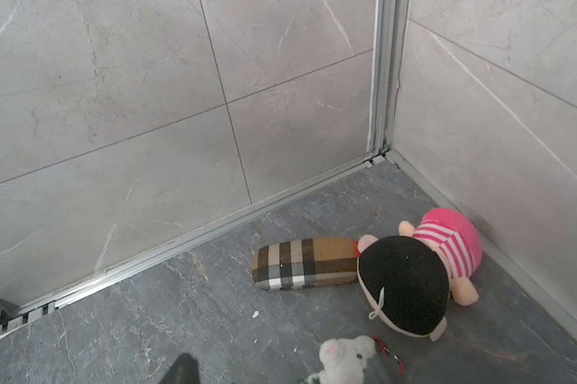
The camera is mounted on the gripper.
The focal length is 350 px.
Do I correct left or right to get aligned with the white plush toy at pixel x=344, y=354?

Should be right.

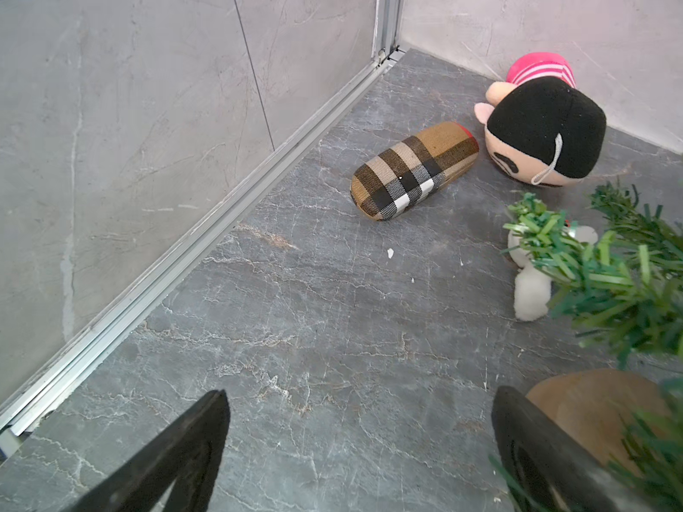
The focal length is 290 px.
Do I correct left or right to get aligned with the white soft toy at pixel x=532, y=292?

Should be right.

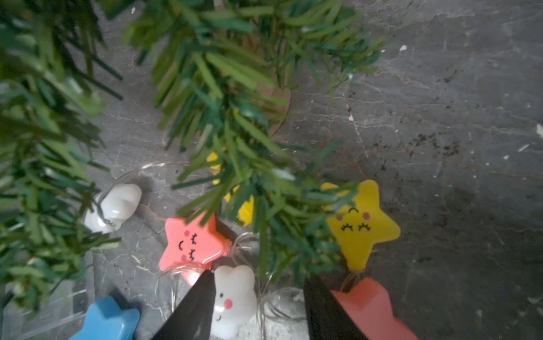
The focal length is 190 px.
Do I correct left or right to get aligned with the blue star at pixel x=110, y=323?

Should be left.

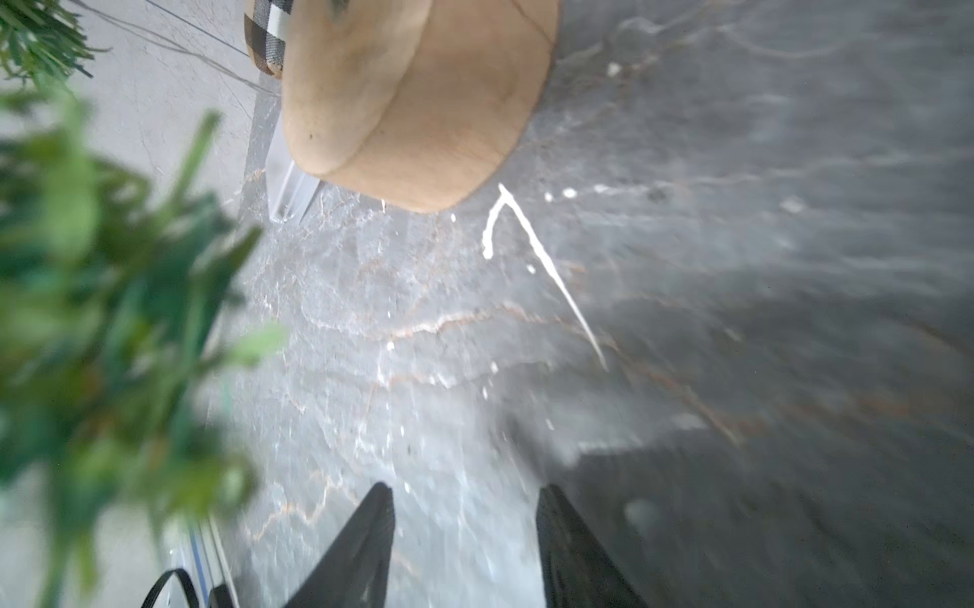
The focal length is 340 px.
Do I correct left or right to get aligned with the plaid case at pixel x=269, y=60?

Should be left.

